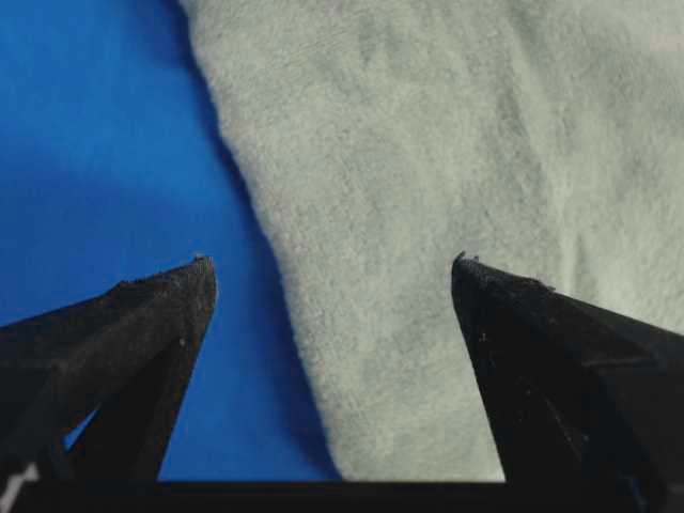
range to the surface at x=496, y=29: 28.4 cm.
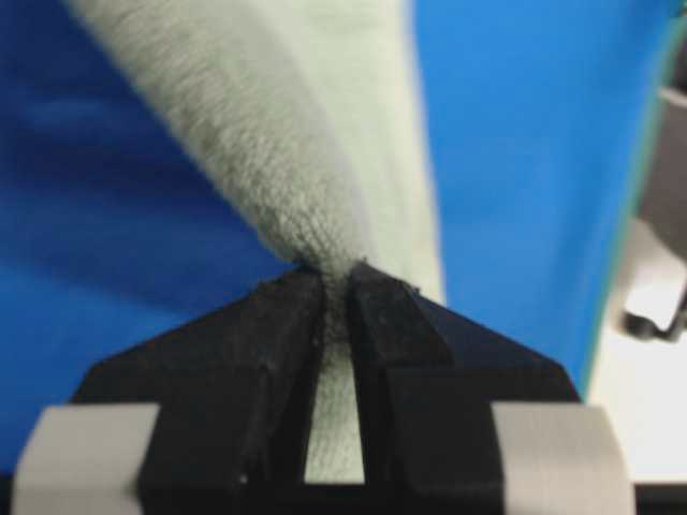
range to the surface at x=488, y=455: 7.7 cm.
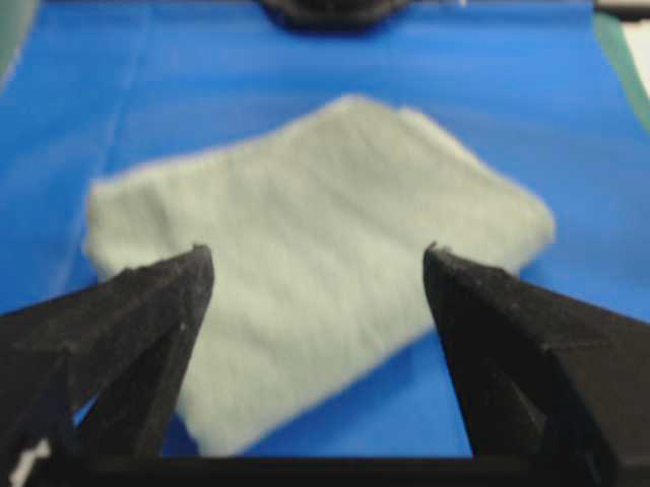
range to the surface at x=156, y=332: 12.3 cm.
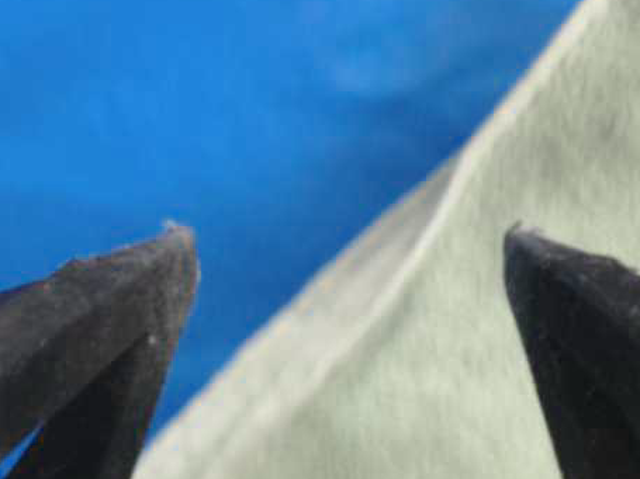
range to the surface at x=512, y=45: 24.3 cm.
